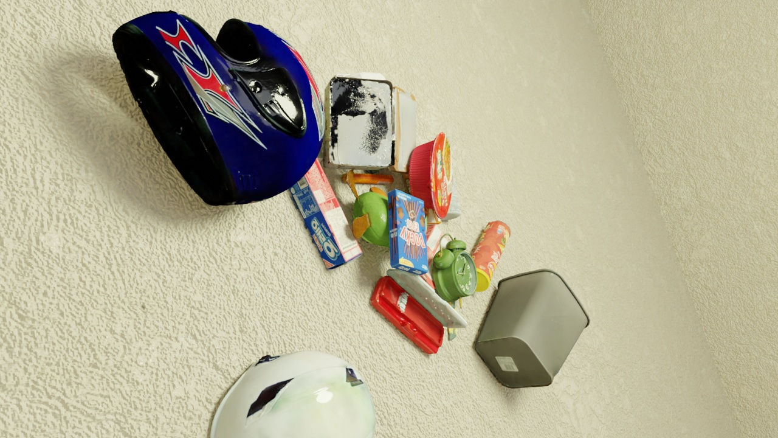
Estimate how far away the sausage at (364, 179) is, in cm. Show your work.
Edges: (341, 178), (393, 179)
True size ≈ 11.4 cm
Apparent size = sqrt((393 - 341)^2 + (179 - 178)^2) = 52 px
Focal length ≈ 560 px
Distance from the camera = focal length * true size / apparent size = 560 * 11.4 / 52 = 122.8 cm
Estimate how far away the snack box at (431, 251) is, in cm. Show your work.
Edges: (436, 224), (427, 283)
True size ≈ 13.8 cm
Apparent size = sqrt((436 - 427)^2 + (283 - 224)^2) = 60 px
Distance from the camera = focal length * true size / apparent size = 560 * 13.8 / 60 = 128.8 cm
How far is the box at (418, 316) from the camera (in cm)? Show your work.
Edges: (377, 280), (443, 341)
True size ≈ 18.2 cm
Apparent size = sqrt((443 - 377)^2 + (341 - 280)^2) = 90 px
Distance from the camera = focal length * true size / apparent size = 560 * 18.2 / 90 = 113.2 cm
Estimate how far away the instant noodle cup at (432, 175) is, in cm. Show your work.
Edges: (438, 134), (442, 219)
True size ≈ 19.2 cm
Apparent size = sqrt((442 - 438)^2 + (219 - 134)^2) = 85 px
Distance from the camera = focal length * true size / apparent size = 560 * 19.2 / 85 = 126.5 cm
